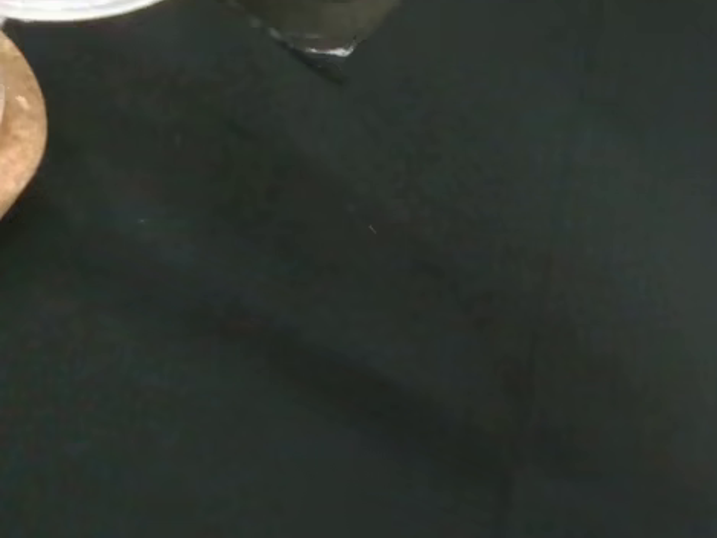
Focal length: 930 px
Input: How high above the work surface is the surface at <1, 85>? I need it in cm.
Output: 3.3 cm
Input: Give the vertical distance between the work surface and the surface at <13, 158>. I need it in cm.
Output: 3.2 cm
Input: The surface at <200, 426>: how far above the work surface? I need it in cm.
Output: 0.0 cm
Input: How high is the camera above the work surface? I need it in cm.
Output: 30.5 cm
